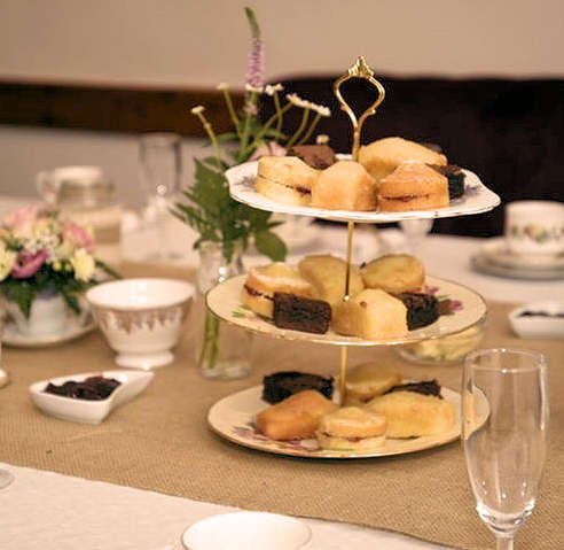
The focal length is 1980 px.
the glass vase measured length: 0.12m
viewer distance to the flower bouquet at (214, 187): 1.78m
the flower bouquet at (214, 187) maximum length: 0.33m
